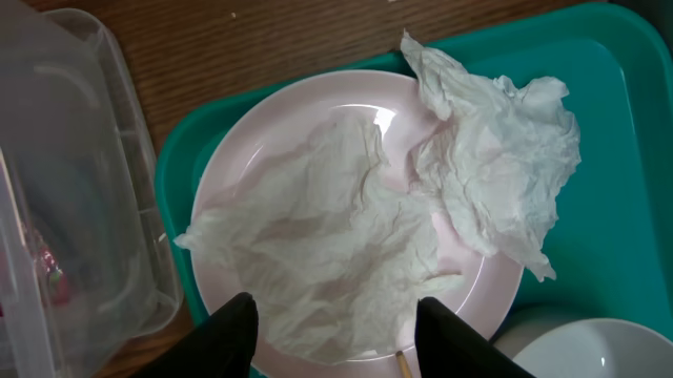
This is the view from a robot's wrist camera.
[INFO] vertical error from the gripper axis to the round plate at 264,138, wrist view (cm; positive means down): -1.5
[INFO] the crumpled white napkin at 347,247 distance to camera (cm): 20.6
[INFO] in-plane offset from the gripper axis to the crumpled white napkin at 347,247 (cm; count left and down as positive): [-0.7, 4.9]
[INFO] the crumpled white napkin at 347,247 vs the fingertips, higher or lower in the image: higher
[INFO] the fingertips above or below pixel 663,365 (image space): above
